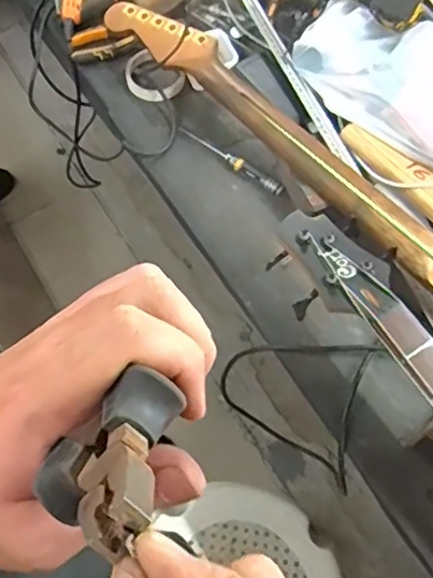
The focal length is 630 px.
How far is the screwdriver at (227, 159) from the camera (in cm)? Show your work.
Opposite edges: (180, 126), (281, 193)
Physical span across the line of sight ≈ 16.5 cm
Span in the image = √((281 - 180)² + (193 - 126)²) = 121 px
Depth = focal length × physical span / span in the image = 630 × 16.5 / 121 = 85.9 cm
